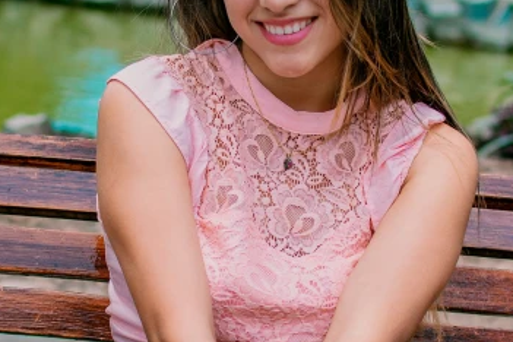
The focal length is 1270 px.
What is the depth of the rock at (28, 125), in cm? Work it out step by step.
Opposite edges: (2, 126), (52, 125)
True size ~ 24.8 cm
Size in the image = sqrt((52 - 2)**2 + (126 - 125)**2) = 50 px
Distance from the camera = focal length * true size / size in the image = 1270 * 24.8 / 50 = 629.9 cm
